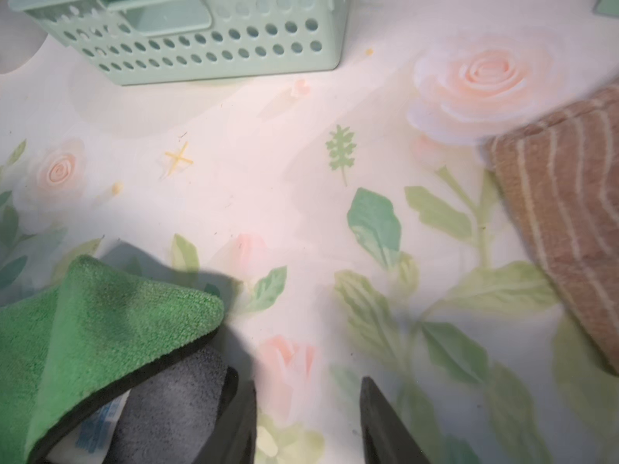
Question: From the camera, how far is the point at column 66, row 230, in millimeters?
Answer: 227

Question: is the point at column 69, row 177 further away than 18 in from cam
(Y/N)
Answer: N

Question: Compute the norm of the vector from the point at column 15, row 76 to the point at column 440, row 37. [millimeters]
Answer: 491

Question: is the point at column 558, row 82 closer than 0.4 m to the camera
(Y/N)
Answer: Y

